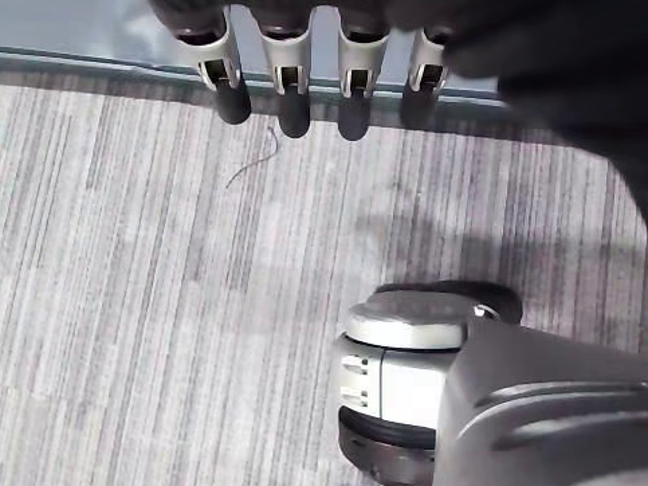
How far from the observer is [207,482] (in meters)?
0.559

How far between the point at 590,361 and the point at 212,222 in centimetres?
51.5

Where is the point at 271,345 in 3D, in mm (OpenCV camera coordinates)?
(-70, 139, 559)

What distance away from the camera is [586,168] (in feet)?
1.638

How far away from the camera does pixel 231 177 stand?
0.587 metres

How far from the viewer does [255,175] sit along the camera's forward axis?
22.83 inches

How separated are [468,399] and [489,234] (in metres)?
0.391

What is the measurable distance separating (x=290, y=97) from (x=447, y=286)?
0.418 meters

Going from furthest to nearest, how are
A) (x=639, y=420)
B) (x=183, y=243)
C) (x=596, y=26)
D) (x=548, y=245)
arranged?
(x=183, y=243) → (x=548, y=245) → (x=639, y=420) → (x=596, y=26)

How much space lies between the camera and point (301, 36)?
5.03 inches

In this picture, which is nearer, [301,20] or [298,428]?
[301,20]

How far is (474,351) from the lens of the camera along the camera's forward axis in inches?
7.77

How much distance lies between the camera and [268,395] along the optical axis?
0.554 m

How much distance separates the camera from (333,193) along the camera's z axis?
1.831 feet

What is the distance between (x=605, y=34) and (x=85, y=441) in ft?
2.362

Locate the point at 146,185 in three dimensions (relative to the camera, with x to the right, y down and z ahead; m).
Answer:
(-0.261, -0.085, 0.608)

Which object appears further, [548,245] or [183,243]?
[183,243]

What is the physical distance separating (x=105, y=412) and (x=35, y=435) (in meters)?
0.113

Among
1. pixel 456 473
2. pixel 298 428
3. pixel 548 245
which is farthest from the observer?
pixel 298 428

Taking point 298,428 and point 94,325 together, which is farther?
point 94,325

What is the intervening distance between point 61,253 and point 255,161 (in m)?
0.325

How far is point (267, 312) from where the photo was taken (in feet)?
1.847

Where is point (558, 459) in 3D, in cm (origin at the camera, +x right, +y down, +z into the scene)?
(6.3, 5.8, 10.9)
